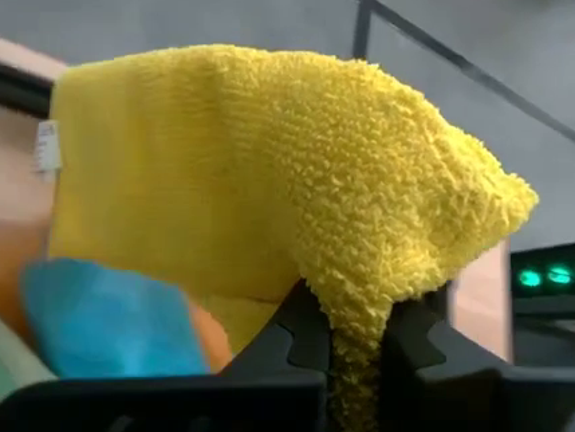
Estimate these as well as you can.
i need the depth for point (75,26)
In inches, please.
45.6 inches.
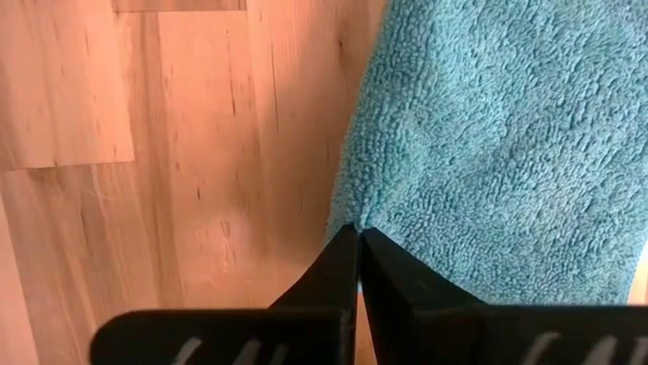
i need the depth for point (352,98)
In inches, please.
4.9 inches.
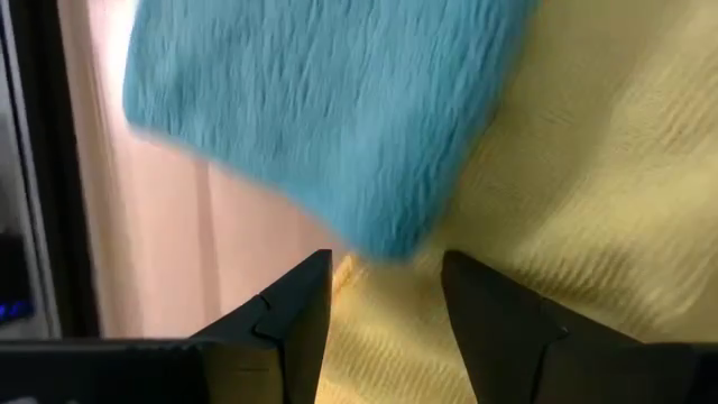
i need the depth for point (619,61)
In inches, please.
3.3 inches.
